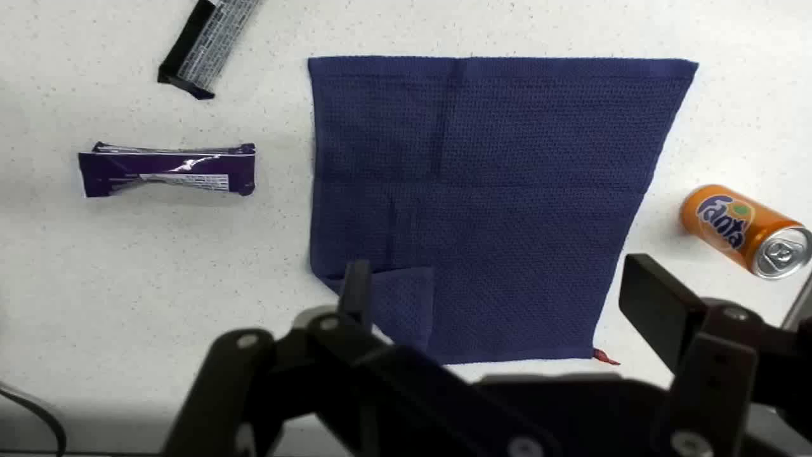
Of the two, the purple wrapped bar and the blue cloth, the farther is the blue cloth.
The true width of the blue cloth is 33.5 centimetres.
